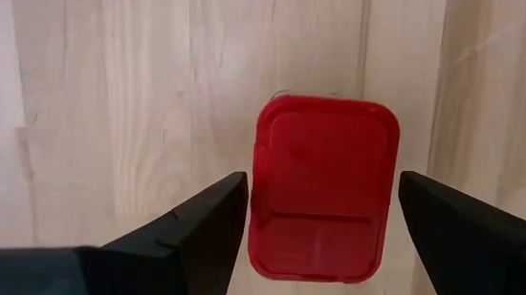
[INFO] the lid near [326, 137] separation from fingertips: 2.0 cm
